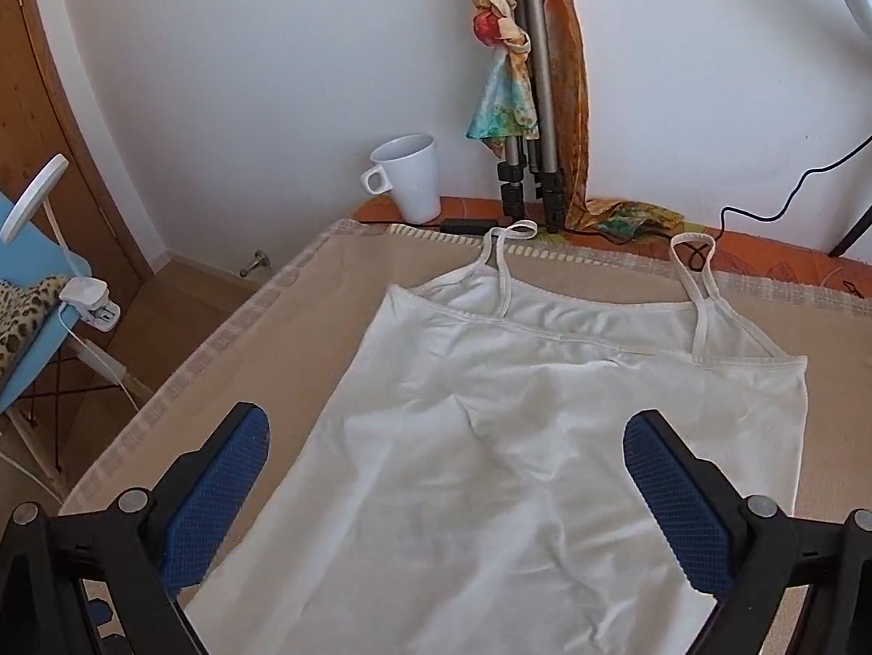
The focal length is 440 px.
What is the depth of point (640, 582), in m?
0.184
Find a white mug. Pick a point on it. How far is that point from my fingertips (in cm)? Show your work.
Where the fingertips would meet: pixel (444, 405), depth ≈ 12.9 cm
White mug: pixel (405, 166), depth ≈ 50.7 cm
Forward = object depth - fingertip depth = 50.7 - 12.9 = 37.8 cm
Right of the fingertips ≈ -4.4 cm
Down from the fingertips ≈ -17.7 cm
Distance = √(forward² + right² + down²) = √(37.8² + (-4.4)² + (-17.7)²) = 42.0 cm
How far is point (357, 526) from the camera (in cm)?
25.0
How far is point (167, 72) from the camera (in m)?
0.778
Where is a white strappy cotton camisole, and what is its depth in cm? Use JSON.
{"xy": [456, 580], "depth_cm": 21.2}
